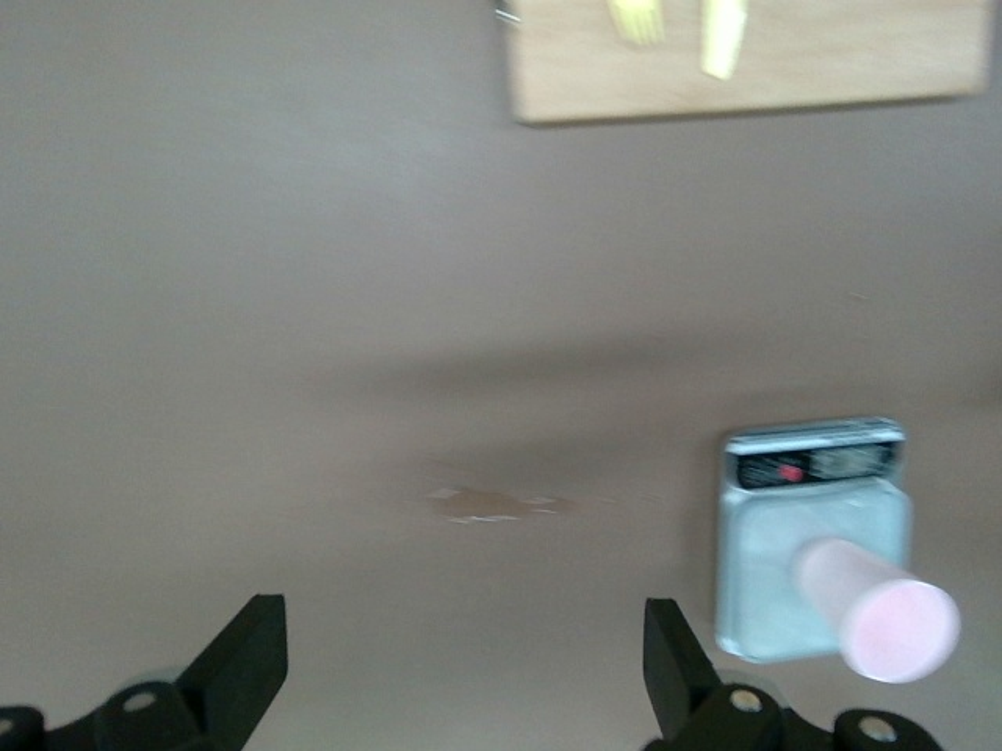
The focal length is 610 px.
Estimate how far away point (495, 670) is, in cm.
52.2
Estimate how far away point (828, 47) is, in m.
0.418
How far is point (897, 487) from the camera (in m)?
0.497
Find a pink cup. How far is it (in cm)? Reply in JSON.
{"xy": [896, 625], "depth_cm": 39.6}
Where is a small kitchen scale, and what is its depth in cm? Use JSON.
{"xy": [805, 484], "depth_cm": 48.0}
